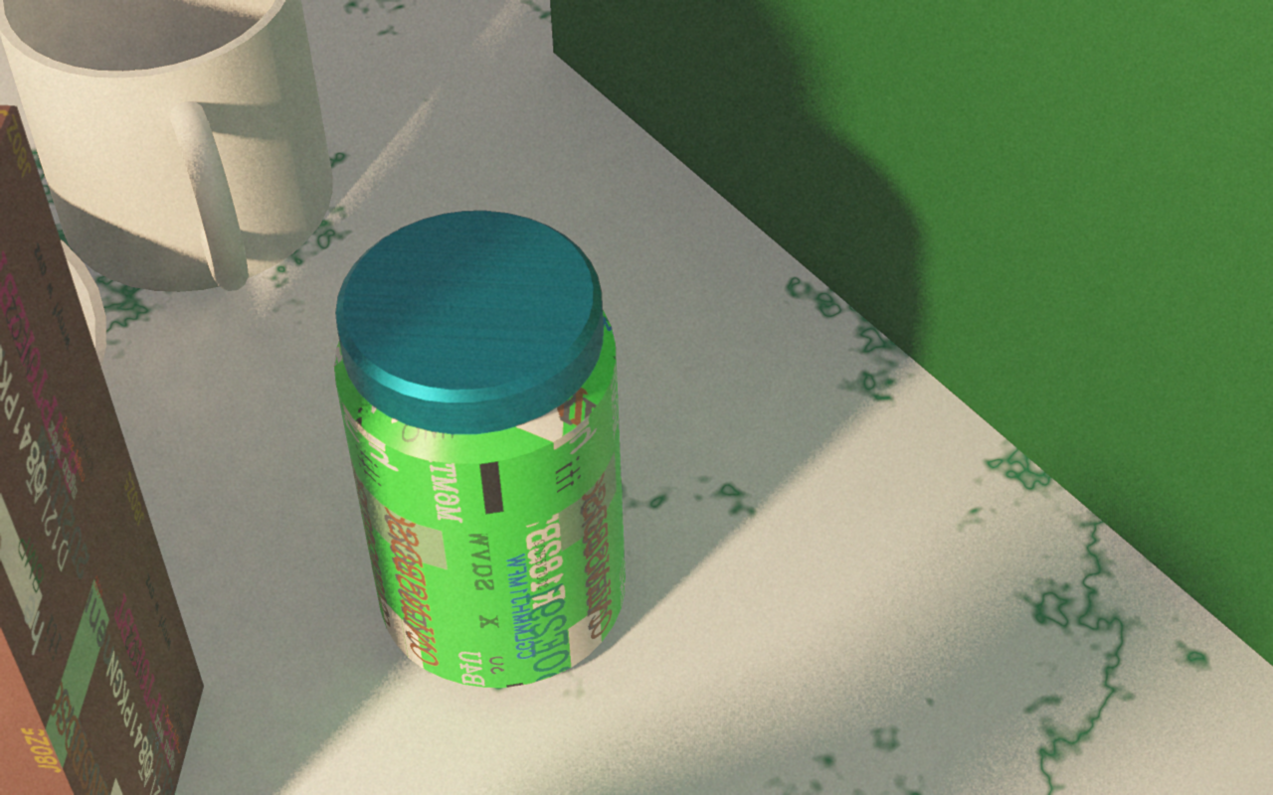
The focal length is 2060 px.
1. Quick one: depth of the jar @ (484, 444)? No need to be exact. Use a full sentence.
The jar @ (484, 444) is at a depth of 47 cm.
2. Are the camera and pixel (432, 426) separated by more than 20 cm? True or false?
True
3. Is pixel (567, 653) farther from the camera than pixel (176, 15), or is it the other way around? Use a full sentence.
Given pixel (567, 653) and pixel (176, 15), the farther one from the lens is pixel (176, 15).
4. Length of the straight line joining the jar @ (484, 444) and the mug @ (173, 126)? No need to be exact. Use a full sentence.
A string stretched from the jar @ (484, 444) to the mug @ (173, 126) would measure 18 cm.
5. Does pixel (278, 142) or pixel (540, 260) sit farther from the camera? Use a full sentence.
Between pixel (278, 142) and pixel (540, 260), the one lying at greater depth is pixel (278, 142).
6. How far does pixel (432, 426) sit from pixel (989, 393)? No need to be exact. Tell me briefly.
Straight-line distance, pixel (989, 393) to pixel (432, 426): 20 cm.
